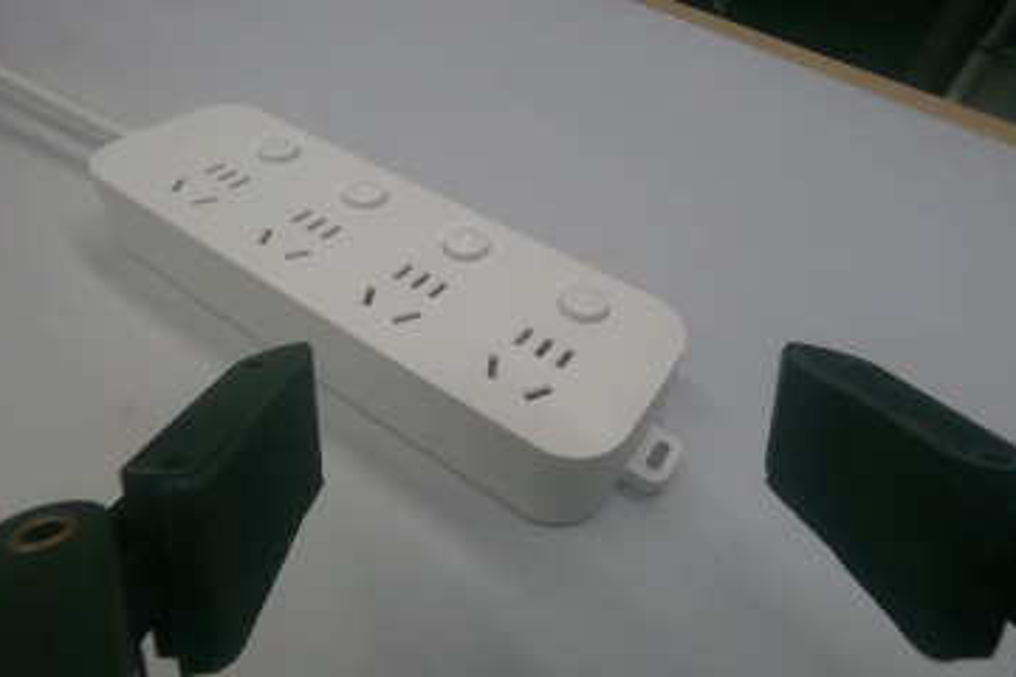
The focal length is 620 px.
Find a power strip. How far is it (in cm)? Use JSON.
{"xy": [503, 354], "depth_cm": 15.8}
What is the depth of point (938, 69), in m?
1.50
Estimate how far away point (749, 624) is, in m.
0.15
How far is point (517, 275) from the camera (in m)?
0.18
